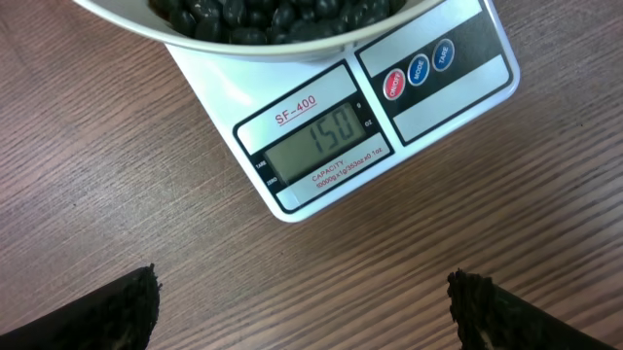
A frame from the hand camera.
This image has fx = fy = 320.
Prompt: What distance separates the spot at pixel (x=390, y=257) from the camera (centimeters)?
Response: 19.2 centimeters

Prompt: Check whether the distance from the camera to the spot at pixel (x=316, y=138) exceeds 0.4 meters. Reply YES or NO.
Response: NO

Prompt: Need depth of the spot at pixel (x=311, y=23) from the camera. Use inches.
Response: 6.0 inches

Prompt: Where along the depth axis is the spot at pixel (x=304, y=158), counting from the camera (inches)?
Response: 6.5 inches

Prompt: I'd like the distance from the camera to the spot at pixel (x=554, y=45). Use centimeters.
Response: 17.9 centimeters

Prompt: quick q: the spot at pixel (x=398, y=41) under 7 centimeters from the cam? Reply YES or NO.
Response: NO

